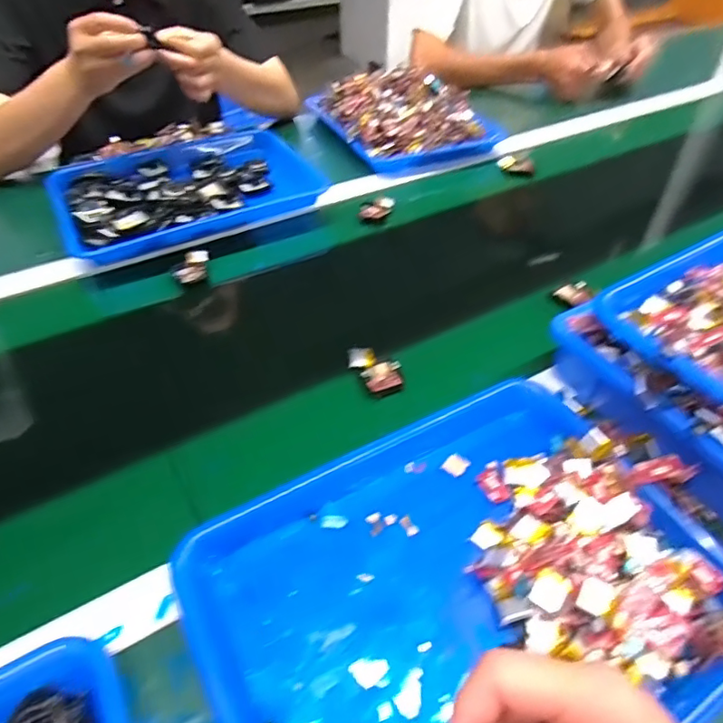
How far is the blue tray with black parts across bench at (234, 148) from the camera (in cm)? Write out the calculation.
Opposite edges: (58, 232), (316, 167)
Real span ≈ 37.2 cm
Span in pixels = √((316 − 58)² + (232 − 167)²) = 266 px
Focal length ≈ 530 px
Distance from the camera = focal length × real span ÷ span in pixels = 530 × 37.2 ÷ 266 = 74.1 cm
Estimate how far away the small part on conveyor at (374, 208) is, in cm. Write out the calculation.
Opposite edges: (358, 216), (395, 202)
Real span ≈ 5.6 cm
Span in pixels = √((395 − 358)² + (216 − 202)²) = 40 px
Distance from the camera = focal length × real span ÷ span in pixels = 530 × 5.6 ÷ 40 = 74.2 cm
